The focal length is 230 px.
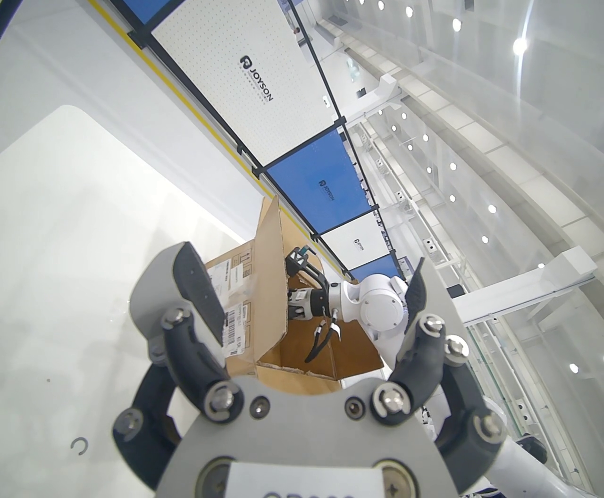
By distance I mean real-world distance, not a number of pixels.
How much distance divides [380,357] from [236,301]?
338 millimetres

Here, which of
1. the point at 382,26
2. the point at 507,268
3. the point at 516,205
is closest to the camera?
the point at 516,205

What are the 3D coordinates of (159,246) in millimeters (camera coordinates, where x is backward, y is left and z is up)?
(-430, 287, 5)

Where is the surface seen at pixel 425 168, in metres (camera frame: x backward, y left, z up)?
(-6.859, -3.676, 2.514)

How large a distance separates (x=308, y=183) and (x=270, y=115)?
3.157ft

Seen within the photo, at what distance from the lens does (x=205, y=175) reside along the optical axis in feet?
5.979

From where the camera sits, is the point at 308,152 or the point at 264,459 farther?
the point at 308,152

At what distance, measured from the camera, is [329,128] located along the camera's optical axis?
2439 millimetres

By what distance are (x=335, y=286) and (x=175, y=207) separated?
401 mm

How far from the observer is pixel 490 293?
444.6cm

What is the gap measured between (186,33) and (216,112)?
2.068 feet

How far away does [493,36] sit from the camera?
11.301 ft

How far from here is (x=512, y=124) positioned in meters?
4.063

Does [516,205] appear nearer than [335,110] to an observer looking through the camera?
No

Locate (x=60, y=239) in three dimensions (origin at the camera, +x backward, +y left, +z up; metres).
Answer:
(-0.290, 0.340, 0.014)

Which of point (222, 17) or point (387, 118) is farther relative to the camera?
point (387, 118)

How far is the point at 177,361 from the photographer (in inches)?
2.70

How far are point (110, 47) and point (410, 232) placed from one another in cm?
687.3

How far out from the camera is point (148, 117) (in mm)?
1469

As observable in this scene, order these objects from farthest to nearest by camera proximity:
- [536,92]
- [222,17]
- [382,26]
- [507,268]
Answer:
1. [382,26]
2. [507,268]
3. [536,92]
4. [222,17]

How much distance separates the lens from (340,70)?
6.788 m

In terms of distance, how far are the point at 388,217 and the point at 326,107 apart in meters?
5.017

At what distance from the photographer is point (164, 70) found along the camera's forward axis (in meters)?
1.816
